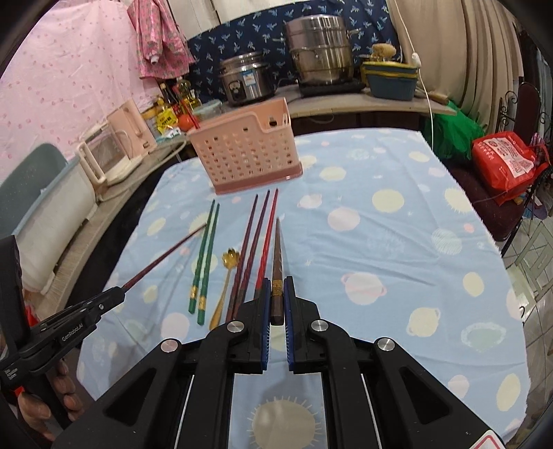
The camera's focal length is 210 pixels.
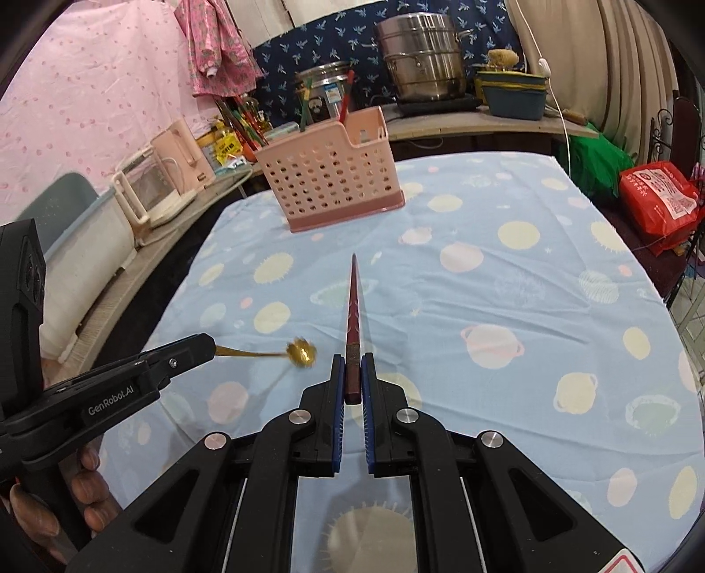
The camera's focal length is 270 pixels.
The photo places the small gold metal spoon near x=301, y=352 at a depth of 244 millimeters.
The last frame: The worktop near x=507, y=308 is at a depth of 211 millimeters.
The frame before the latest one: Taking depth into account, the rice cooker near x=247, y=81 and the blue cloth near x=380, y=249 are 938 millimeters apart.
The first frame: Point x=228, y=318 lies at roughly 232 millimeters from the camera.
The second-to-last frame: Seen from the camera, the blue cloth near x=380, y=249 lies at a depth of 246 millimeters.
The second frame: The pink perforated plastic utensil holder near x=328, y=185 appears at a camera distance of 363 millimeters.
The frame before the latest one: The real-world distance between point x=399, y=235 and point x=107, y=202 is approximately 713 millimeters.
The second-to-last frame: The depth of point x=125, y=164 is 597 millimeters.
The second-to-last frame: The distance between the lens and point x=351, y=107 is 589 millimeters.
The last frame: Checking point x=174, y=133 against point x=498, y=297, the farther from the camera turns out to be point x=174, y=133.
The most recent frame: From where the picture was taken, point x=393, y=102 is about 1046 millimeters away.
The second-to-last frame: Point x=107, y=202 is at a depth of 485 millimeters.
